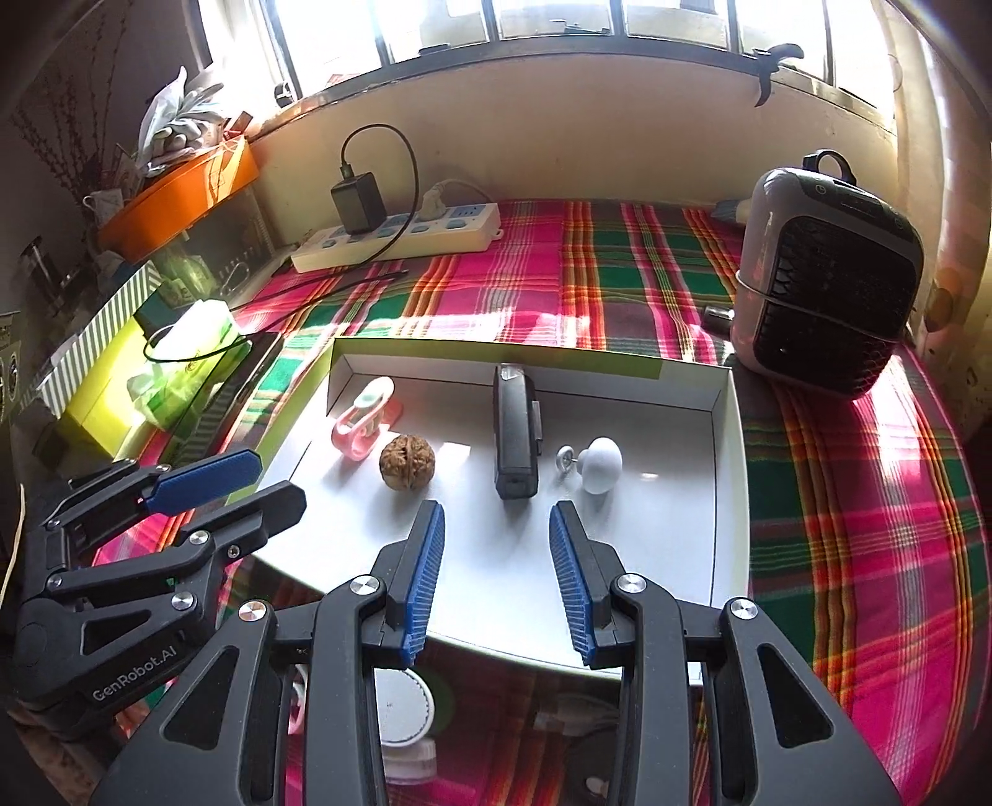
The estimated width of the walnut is 2.7 cm.
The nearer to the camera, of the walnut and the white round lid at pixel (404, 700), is the white round lid.
